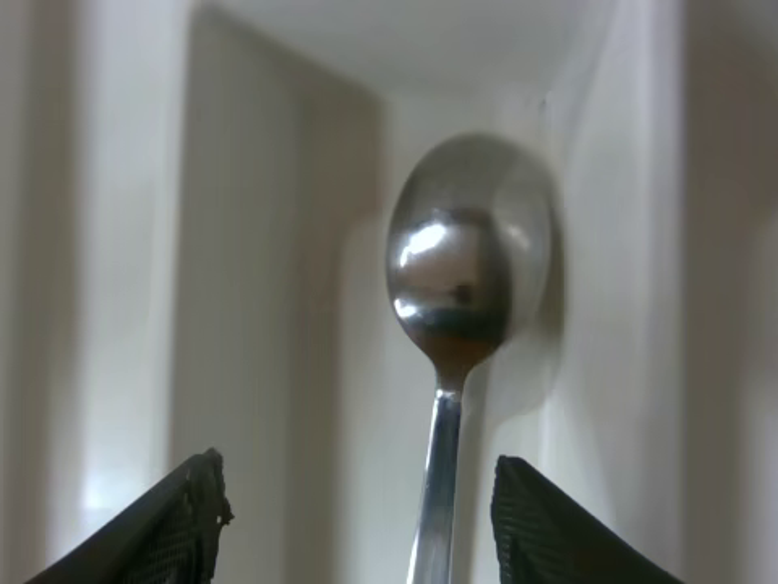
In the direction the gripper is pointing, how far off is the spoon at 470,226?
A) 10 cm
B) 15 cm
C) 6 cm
C) 6 cm
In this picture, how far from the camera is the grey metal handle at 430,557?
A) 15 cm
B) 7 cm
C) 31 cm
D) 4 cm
A) 15 cm
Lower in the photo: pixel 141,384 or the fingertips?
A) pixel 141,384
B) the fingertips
B) the fingertips
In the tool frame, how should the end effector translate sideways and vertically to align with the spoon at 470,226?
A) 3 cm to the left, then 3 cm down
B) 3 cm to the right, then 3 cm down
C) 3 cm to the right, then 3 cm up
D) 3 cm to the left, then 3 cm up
C) 3 cm to the right, then 3 cm up
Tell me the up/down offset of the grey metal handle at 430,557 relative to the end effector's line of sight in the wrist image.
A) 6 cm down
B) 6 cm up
A) 6 cm down
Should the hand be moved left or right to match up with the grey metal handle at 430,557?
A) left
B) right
B) right
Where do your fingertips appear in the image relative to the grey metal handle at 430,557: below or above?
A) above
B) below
A) above
